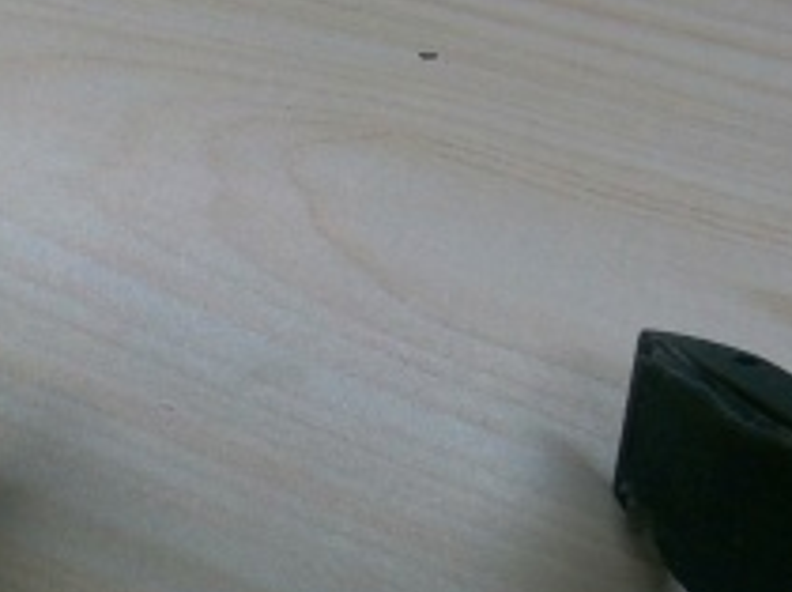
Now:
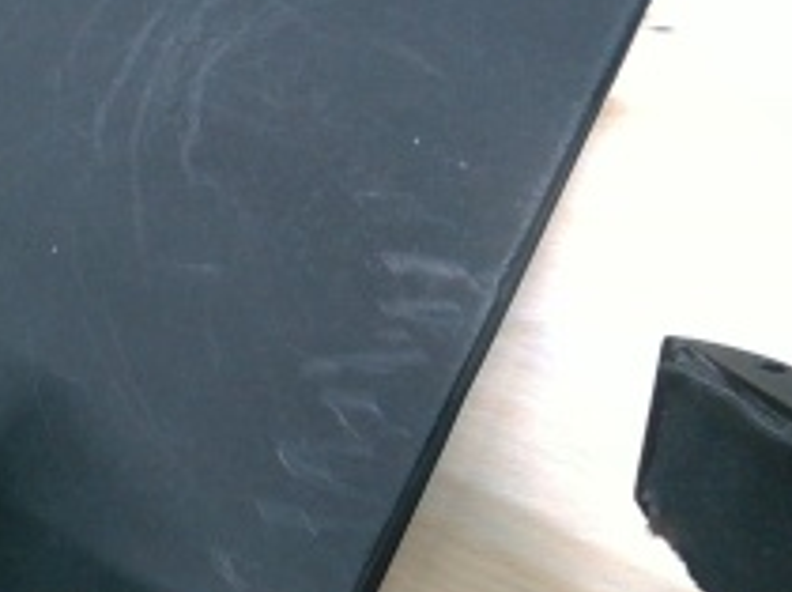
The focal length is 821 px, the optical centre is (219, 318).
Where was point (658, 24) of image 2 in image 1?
[423, 51]
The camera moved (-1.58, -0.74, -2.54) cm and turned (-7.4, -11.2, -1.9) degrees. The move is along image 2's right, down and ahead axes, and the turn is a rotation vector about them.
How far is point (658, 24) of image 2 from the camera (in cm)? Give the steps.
Match in image 1: (423, 51)
Lens distortion: small
Without the rotation = (423, 51) rotated by (7.4, 11.2, 1.9) degrees = (634, -87)
Shift in y = -87 - 24 = -111 px
Pixels from centre = -87 - 318 = -405 px
Depth = (focal length × move down - pixels from centre × move ahead) / shift = (821 × (-0.74) - (-405) × (-2.54)) / (-111) = (-607.54 - 1028.7) / (-111) = -1636.24 / (-111) = 14.7 cm
